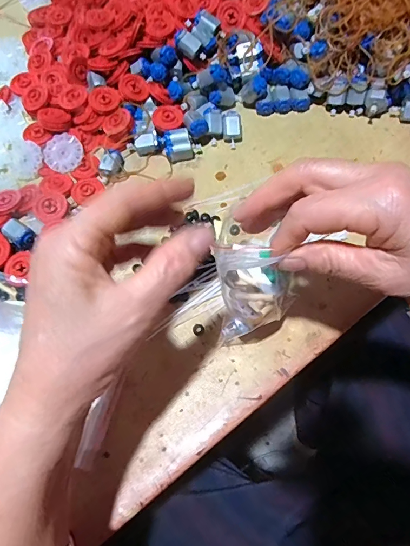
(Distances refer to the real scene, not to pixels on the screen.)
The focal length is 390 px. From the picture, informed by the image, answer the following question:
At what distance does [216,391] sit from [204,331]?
5.1 centimetres

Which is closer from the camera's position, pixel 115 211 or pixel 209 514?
pixel 115 211

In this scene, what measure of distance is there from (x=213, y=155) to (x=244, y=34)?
0.134 metres

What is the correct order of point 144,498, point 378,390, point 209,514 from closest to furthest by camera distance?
point 144,498, point 209,514, point 378,390

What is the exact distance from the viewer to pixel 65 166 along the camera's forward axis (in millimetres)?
403

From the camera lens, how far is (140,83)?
0.426 meters

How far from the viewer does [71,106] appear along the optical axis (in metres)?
0.415

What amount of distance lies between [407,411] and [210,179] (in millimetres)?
355

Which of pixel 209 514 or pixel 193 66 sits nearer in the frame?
pixel 209 514

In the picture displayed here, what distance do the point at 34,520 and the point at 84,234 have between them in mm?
138

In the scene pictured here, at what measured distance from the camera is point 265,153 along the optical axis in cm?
41.3

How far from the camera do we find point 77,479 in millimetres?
283

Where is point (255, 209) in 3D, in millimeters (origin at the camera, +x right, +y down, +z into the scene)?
(30, -38, 238)

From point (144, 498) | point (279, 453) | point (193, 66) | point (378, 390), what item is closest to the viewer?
point (144, 498)

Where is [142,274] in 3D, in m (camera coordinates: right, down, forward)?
(-0.031, 0.001, 0.192)

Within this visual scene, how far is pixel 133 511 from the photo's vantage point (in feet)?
0.930

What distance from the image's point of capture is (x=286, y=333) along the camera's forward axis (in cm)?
33.0

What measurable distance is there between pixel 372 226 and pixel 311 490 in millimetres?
340

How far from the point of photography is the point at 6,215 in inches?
15.06

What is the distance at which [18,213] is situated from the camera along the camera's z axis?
15.17 inches

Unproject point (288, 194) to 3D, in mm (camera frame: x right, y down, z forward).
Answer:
(48, -45, 228)

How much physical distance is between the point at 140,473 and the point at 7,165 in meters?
0.329

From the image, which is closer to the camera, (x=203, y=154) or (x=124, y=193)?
(x=124, y=193)
